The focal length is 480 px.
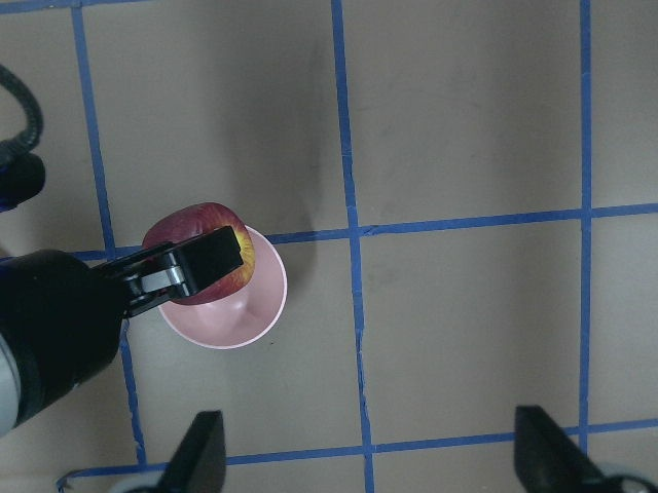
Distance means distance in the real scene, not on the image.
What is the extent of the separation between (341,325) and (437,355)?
0.106 meters

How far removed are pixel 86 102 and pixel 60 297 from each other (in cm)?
30.4

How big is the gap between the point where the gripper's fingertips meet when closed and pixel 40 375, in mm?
142

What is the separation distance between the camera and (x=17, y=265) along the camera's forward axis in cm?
21.4

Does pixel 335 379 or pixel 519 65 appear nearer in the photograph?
pixel 519 65

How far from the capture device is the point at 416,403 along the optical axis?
507 mm

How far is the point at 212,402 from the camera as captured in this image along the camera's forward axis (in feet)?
1.649

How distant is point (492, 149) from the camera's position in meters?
0.465

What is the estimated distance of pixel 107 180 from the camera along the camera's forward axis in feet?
1.516

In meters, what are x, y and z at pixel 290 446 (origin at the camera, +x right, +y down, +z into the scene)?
(-0.043, 0.213, 0.512)

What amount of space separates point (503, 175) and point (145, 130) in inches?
13.74

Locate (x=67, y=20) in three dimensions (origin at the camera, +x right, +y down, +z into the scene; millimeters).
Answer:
(-242, -211, 437)

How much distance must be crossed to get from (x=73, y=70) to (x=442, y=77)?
0.347 meters

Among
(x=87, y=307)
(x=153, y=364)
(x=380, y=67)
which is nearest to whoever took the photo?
(x=87, y=307)

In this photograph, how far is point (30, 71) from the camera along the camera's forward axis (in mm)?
444

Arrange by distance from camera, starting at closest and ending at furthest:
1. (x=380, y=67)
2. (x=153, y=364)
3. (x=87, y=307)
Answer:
(x=87, y=307) → (x=380, y=67) → (x=153, y=364)

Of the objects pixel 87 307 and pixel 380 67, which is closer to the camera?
pixel 87 307

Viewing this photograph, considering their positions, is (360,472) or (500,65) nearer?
(500,65)

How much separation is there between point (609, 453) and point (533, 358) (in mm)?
145

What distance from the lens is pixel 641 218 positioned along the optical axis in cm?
47.9

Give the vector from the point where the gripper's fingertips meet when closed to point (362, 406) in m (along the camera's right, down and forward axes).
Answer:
(0.022, 0.110, 0.346)

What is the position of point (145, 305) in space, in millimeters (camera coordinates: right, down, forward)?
(-102, 32, 265)

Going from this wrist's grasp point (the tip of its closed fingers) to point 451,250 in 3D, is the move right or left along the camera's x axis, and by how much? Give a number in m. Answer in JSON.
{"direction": "right", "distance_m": 0.110}

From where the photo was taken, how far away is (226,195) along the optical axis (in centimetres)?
46.7

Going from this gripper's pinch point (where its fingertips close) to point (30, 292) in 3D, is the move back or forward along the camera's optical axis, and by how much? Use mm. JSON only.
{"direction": "forward", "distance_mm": 45}

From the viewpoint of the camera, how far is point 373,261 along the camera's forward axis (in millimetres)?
481

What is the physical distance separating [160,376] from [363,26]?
40.2cm
